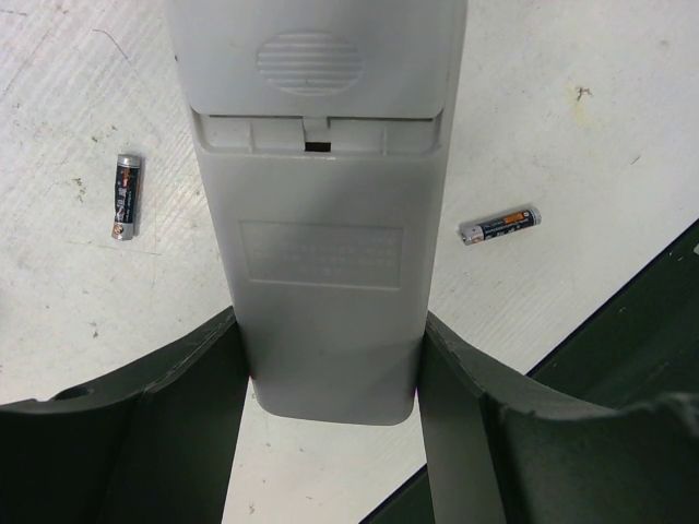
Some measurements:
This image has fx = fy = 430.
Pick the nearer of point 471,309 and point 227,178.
point 227,178

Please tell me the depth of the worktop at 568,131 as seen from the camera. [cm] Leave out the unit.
22.6

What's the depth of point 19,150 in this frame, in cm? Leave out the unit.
20.9

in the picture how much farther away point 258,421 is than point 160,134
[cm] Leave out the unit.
5.4

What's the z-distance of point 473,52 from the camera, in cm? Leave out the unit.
21.1

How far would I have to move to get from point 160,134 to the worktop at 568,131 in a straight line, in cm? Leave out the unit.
21.1

